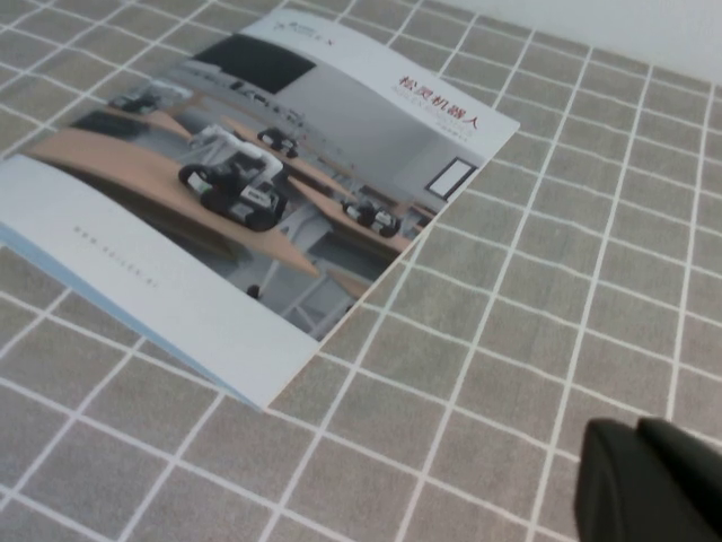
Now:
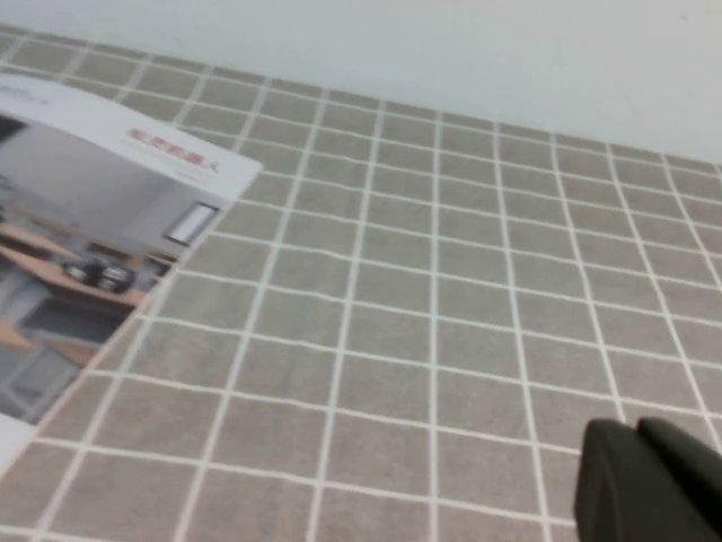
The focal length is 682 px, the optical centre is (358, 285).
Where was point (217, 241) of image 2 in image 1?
[472, 199]
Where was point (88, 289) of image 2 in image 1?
[362, 229]
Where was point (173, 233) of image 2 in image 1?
[434, 186]
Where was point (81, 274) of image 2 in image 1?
[356, 214]
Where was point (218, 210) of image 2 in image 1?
[475, 168]
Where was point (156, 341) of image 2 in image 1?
[414, 287]
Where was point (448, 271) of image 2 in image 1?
[703, 265]
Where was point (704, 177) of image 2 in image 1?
out of view
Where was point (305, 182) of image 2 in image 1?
[560, 147]
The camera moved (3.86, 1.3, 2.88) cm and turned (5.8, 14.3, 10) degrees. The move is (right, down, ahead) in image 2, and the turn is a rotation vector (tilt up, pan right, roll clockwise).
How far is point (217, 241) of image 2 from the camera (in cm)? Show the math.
Same point in image 1: (472, 199)
Lens distortion: small
Corrected for the turn = (472, 199) rotated by (-5.8, -14.3, -10) degrees = (291, 266)
Shift in x = 291 - 217 = 74 px
Pixels from centre = 291 - 358 = -67 px
Depth = (focal length * move right - pixels from centre * move ahead) / shift = (682 * 3.86 - (-67) * 2.88) / 74 = (2632.52 - (-192.96)) / 74 = 2825.48 / 74 = 38.2 cm
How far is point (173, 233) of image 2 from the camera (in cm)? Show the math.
Same point in image 1: (434, 186)
Lens distortion: small
Corrected for the turn = (434, 186) rotated by (-5.8, -14.3, -10) degrees = (251, 259)
Shift in x = 251 - 173 = 78 px
Pixels from centre = 251 - 358 = -107 px
Depth = (focal length * move right - pixels from centre * move ahead) / shift = (682 * 3.86 - (-107) * 2.88) / 78 = (2632.52 - (-308.16)) / 78 = 2940.68 / 78 = 37.7 cm
